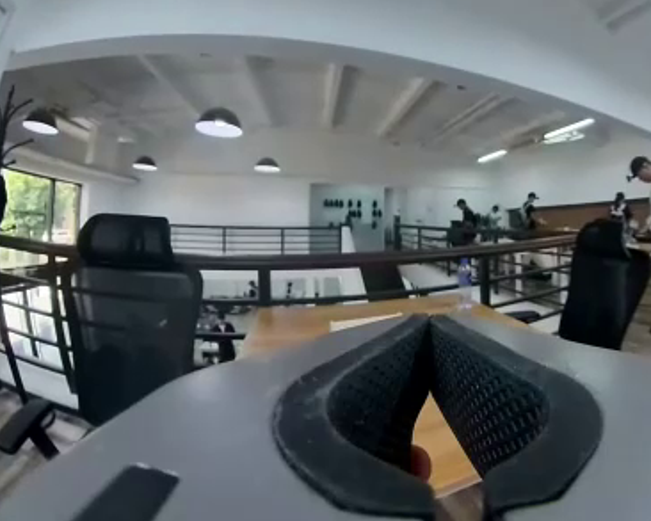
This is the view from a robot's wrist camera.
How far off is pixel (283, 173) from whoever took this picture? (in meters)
Close to 6.386 m.
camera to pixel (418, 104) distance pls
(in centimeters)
438.2 cm.
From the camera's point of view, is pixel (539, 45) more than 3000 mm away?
nope
